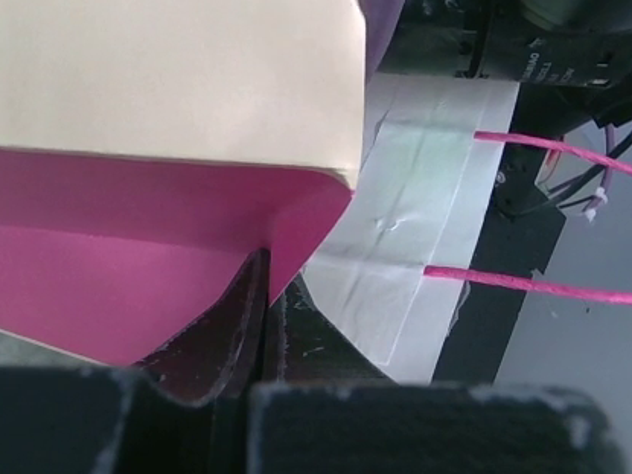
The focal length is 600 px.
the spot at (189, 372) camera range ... 8 centimeters
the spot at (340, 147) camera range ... 11 centimeters
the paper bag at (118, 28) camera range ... 12 centimeters
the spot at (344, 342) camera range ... 9 centimeters
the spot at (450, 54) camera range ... 20 centimeters
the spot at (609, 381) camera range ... 47 centimeters
